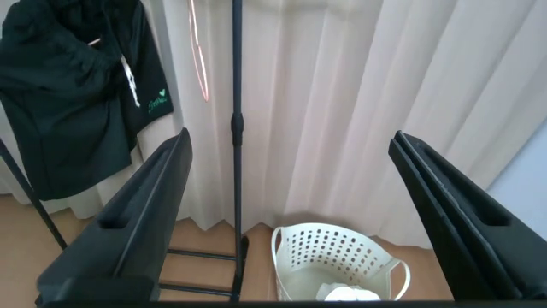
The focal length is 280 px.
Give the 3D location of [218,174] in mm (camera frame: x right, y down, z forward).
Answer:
(-232, 95, 1251)

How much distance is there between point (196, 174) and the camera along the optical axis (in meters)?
1.173

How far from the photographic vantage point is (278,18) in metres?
0.807

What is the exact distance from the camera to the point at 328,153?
1.107m

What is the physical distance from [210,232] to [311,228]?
577 millimetres

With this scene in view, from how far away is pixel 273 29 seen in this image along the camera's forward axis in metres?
0.824

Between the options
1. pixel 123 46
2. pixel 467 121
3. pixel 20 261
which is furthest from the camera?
pixel 20 261

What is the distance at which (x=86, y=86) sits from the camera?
0.600 m

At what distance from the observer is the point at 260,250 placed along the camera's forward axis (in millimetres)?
1378

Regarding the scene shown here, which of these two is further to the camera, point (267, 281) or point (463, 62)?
point (267, 281)

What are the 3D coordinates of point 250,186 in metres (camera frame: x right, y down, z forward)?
(-0.083, 0.146, 1.229)

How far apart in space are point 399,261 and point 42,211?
1345 millimetres

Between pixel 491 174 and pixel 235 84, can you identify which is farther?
pixel 491 174

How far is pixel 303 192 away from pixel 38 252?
127.6 cm

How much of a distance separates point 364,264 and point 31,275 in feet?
4.710

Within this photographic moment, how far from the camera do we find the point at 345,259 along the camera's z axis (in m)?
1.185

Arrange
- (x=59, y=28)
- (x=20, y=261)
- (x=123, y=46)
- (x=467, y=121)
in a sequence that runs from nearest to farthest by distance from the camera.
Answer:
1. (x=59, y=28)
2. (x=123, y=46)
3. (x=467, y=121)
4. (x=20, y=261)

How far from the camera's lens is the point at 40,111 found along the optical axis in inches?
23.00

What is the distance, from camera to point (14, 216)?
1413mm

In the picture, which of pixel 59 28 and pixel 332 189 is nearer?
pixel 59 28

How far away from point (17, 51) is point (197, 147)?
2.136 ft

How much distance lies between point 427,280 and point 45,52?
5.437 ft

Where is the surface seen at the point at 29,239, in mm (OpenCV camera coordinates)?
(-1167, 423, 1319)
